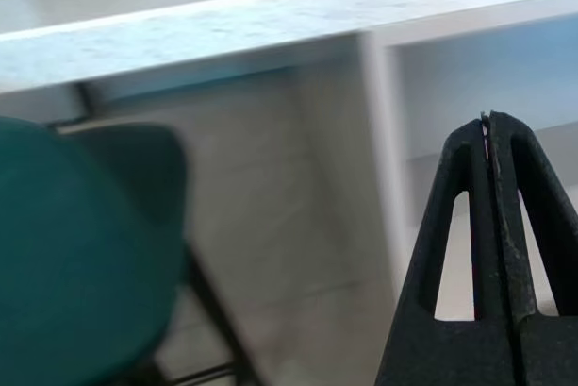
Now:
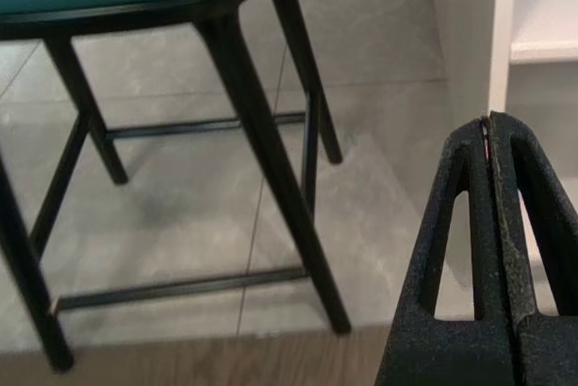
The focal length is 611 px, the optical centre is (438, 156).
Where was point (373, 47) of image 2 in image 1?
[283, 258]
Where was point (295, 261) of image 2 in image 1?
out of view
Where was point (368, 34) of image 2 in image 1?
[275, 244]
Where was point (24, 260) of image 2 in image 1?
out of view
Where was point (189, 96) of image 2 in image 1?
hidden
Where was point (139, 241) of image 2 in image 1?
out of view
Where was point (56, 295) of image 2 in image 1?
out of view
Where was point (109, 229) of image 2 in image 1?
out of view
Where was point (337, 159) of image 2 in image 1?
out of view
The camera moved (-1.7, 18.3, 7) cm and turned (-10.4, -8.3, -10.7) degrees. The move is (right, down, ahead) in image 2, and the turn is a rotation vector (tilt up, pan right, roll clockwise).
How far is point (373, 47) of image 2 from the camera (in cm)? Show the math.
Match in image 1: (283, 258)
Lens distortion: small
Without the rotation = (283, 258) rotated by (10.4, 8.3, 10.7) degrees = (370, 124)
Shift in y = 124 - 47 = 77 px
Pixels from centre = 124 - 156 = -32 px
Depth = (focal length * move down - pixels from centre * move ahead) / shift = (611 * 18.3 - (-32) * 7) / 77 = (11181.3 - (-224)) / 77 = 11405.3 / 77 = 148.1 cm
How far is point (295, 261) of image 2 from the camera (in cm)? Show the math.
Match in image 1: out of view, so can't triangulate
Estimated depth: about 101.3 cm
